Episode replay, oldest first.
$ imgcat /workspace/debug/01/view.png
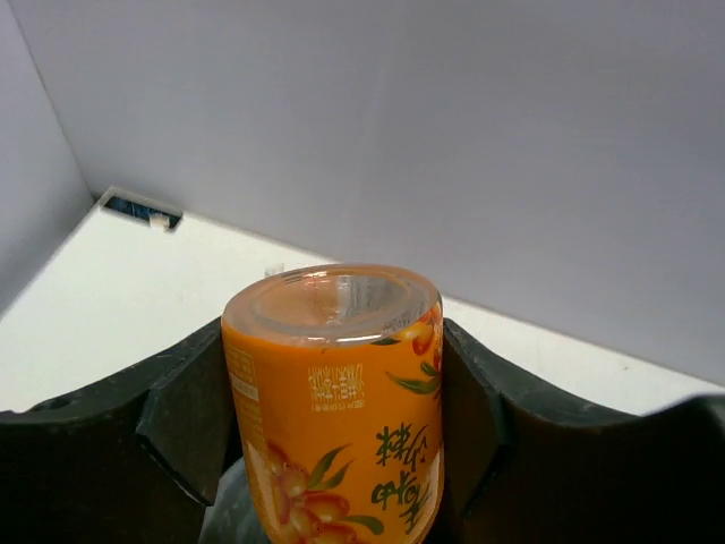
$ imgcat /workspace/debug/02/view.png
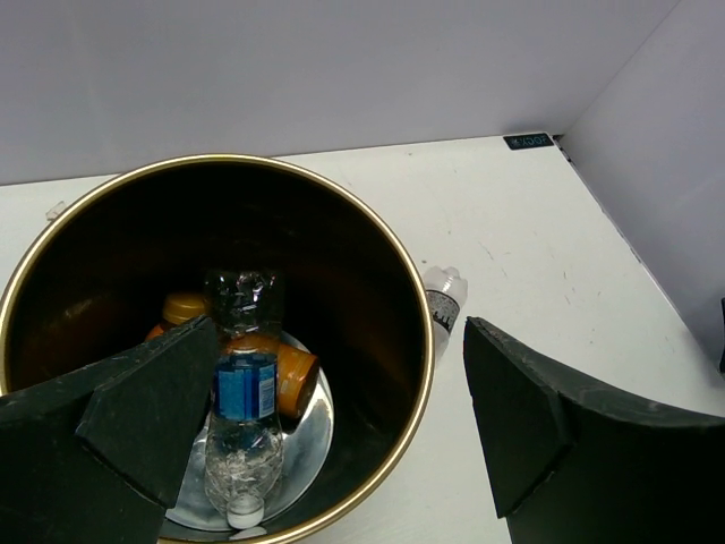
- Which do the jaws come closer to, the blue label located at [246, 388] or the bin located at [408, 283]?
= bin
